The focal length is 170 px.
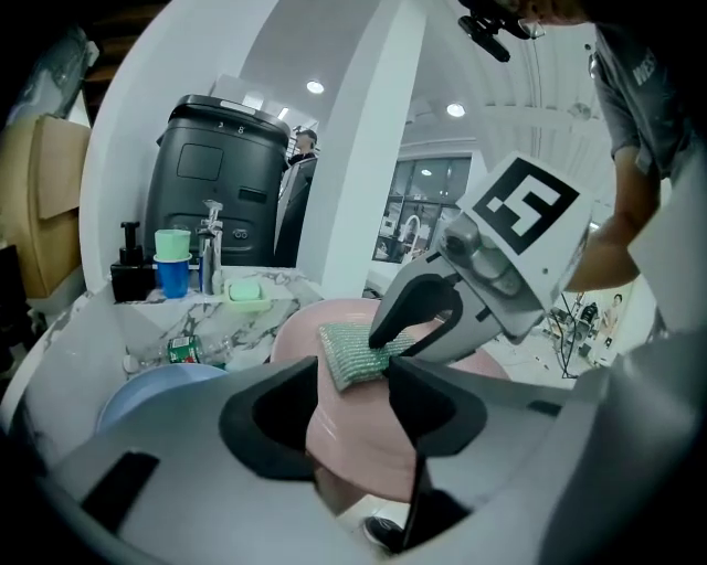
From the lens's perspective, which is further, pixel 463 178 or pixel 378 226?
pixel 463 178

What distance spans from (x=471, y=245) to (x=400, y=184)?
697.1 cm

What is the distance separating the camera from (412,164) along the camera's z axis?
533.6 cm

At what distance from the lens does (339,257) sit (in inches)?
21.73

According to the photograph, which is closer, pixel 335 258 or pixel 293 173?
pixel 335 258

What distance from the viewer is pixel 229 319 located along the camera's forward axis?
29.0 centimetres

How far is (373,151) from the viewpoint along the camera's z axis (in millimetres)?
476

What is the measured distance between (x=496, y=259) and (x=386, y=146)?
0.611 metres

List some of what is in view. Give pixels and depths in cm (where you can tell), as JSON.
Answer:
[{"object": "scrubber", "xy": [348, 350]}, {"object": "black bin", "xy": [215, 183], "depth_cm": 45.3}, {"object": "blue cup", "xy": [171, 277]}]

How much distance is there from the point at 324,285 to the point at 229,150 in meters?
0.620

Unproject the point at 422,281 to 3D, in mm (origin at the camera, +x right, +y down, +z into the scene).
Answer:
(64, 2, 147)

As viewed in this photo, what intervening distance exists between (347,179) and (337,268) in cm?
28.8

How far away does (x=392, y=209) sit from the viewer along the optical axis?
6.153 m

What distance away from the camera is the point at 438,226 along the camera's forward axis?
5117 mm

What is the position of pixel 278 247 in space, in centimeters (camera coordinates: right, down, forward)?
(-48.3, -21.3, 103.7)

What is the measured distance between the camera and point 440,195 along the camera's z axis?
485.8 centimetres

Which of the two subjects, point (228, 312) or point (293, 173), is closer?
point (228, 312)

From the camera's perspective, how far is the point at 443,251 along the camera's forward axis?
138mm
